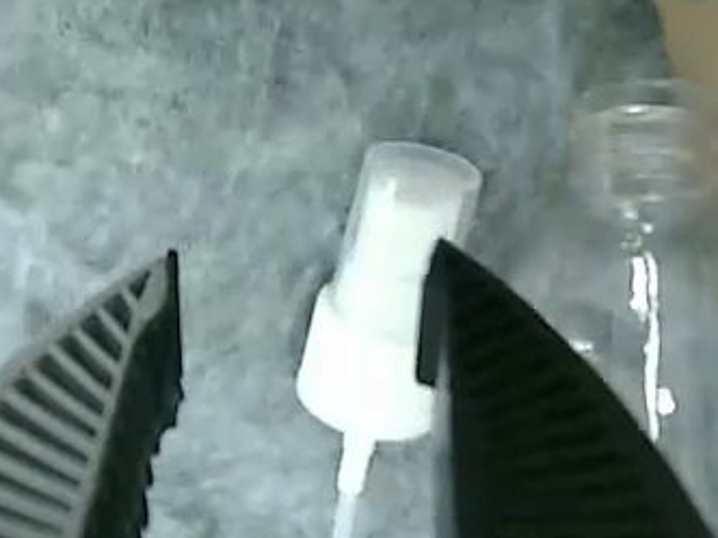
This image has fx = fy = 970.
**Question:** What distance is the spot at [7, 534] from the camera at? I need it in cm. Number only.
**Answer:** 8.6

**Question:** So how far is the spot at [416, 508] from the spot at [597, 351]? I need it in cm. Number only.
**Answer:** 4.3

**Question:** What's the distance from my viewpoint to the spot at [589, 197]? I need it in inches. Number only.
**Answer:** 5.9

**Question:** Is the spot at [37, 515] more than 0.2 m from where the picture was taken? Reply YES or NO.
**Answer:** NO

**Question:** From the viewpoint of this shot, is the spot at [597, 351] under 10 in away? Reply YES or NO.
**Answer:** YES

